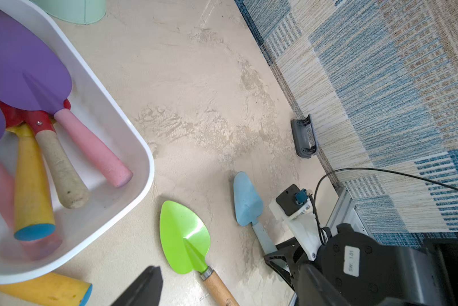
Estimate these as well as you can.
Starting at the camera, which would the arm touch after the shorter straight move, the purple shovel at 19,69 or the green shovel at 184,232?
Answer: The purple shovel
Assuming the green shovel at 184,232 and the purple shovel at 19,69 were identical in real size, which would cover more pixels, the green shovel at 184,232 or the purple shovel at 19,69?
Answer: The purple shovel
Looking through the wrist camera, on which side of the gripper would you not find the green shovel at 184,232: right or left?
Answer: Right
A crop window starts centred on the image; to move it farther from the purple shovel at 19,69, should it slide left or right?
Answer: Right
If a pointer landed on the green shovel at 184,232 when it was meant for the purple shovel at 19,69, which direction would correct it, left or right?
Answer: Left
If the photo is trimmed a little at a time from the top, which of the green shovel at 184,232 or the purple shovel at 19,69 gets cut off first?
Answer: The purple shovel
